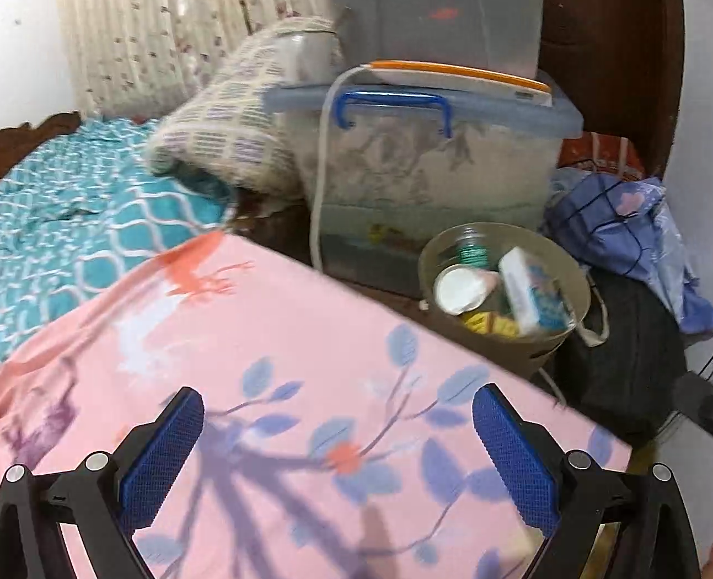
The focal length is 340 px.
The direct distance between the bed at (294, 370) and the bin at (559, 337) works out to 0.259 m.
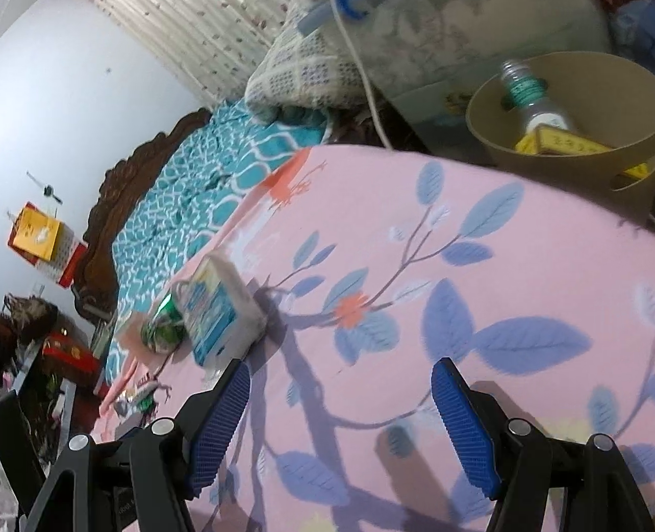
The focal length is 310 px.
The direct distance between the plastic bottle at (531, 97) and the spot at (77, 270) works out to 2.549 m.
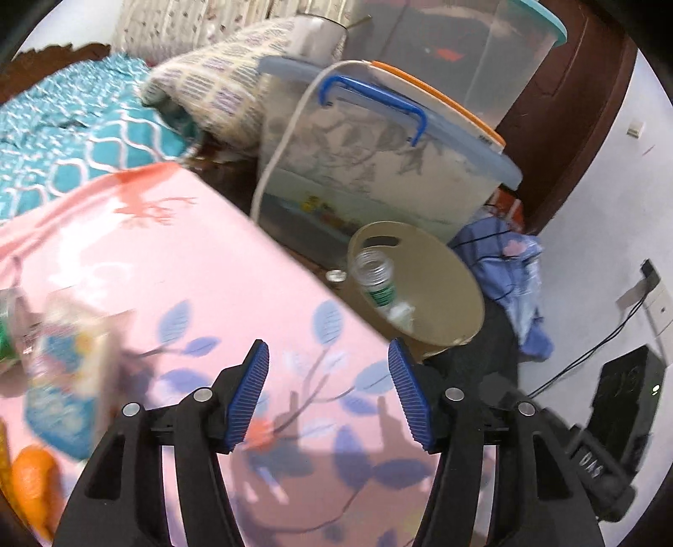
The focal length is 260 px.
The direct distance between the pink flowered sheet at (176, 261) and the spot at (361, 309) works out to 0.200 m.
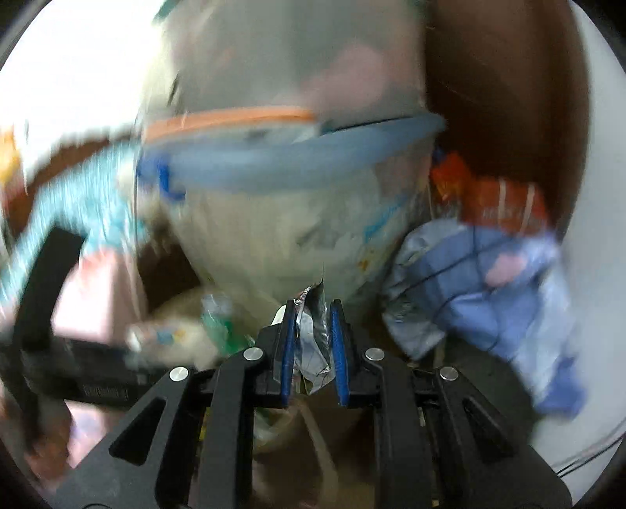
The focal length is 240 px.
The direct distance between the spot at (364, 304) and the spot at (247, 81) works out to 0.396 m.
